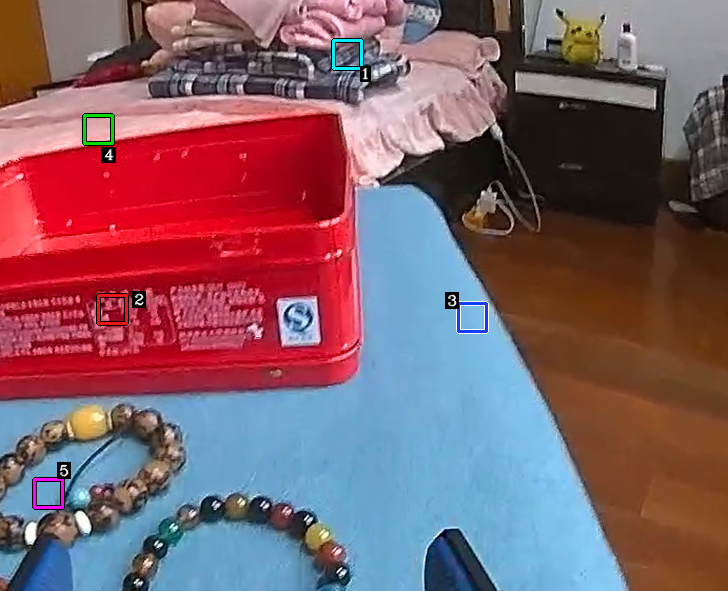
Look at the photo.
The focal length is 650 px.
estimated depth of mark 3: 31.3 centimetres.
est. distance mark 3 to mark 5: 20.6 centimetres.
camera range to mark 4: 124.9 centimetres.
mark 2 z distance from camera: 24.0 centimetres.
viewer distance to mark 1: 142.7 centimetres.
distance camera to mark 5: 20.1 centimetres.
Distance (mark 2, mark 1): 131.5 centimetres.
